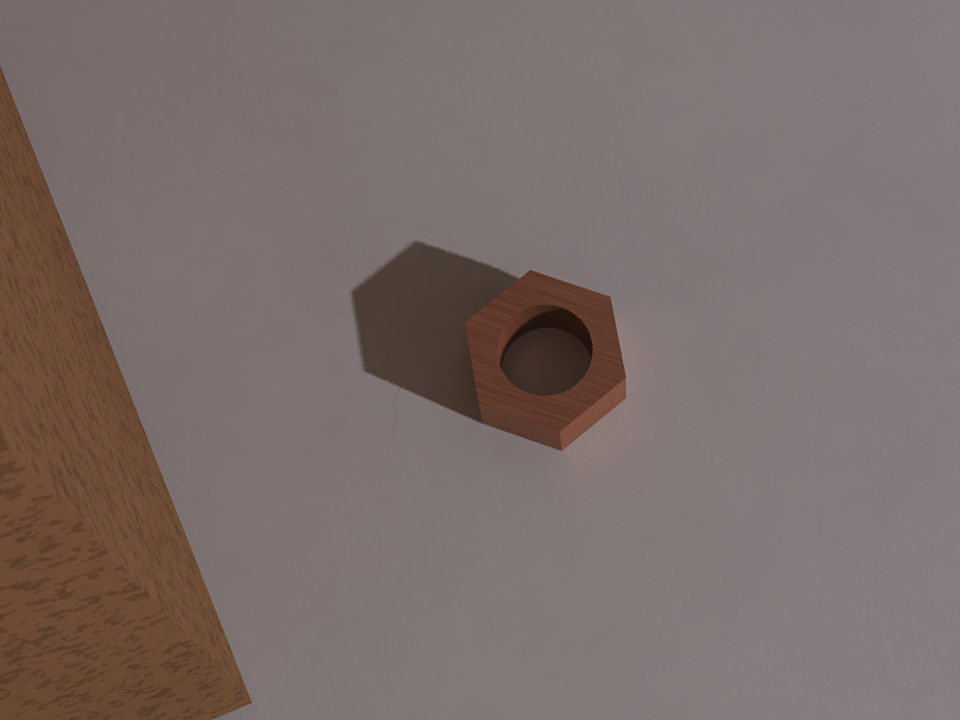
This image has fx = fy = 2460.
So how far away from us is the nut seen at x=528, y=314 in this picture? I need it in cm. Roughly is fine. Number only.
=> 54
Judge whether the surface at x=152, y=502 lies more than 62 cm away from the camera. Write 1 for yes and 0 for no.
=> 0
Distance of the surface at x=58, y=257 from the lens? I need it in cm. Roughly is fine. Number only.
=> 51
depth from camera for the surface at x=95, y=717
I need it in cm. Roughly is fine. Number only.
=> 48
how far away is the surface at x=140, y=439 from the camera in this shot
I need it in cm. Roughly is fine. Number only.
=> 53
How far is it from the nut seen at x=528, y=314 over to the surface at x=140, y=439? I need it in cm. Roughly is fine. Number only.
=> 9
